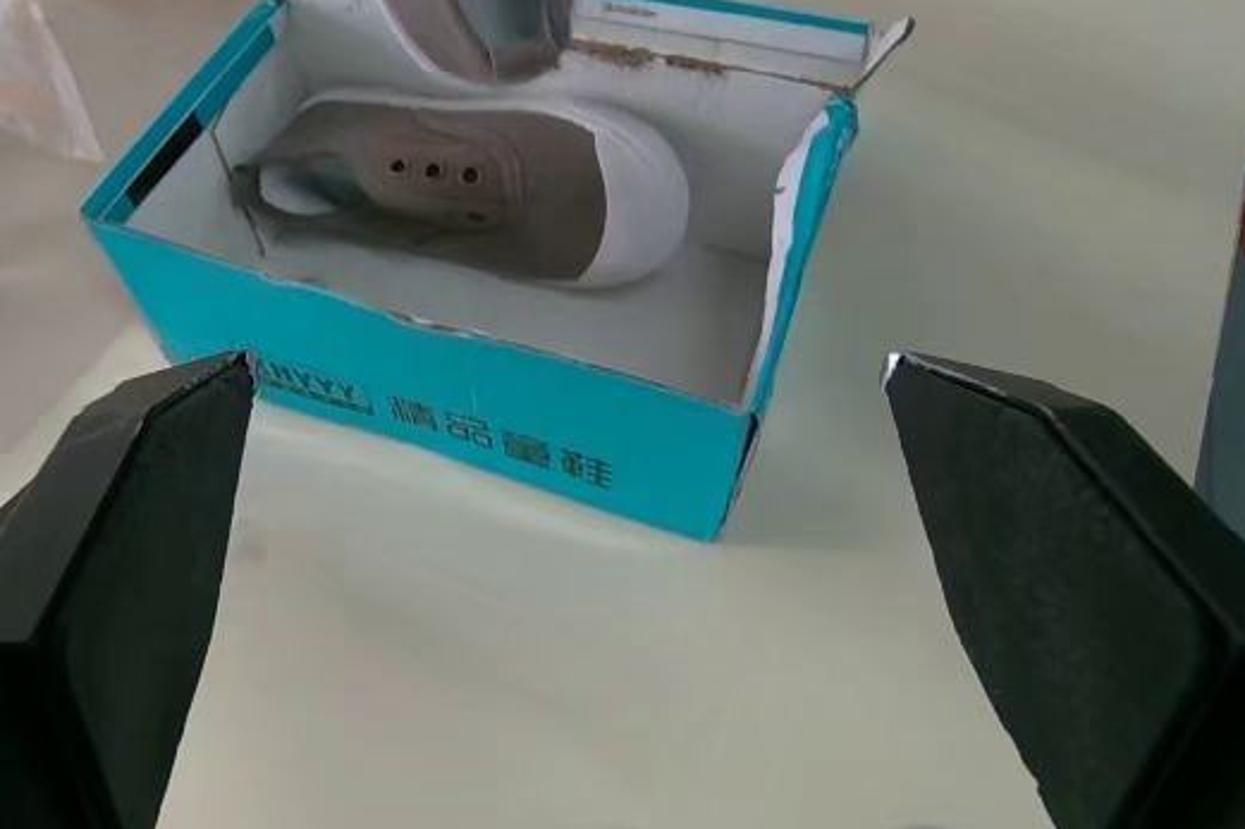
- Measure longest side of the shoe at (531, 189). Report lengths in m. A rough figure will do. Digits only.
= 0.15
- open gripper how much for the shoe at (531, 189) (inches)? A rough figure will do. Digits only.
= 2
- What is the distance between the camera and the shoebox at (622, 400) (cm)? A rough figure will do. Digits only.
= 25
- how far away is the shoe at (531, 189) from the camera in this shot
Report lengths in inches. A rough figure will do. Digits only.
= 12
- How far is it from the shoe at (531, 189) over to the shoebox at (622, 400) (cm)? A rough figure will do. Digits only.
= 9
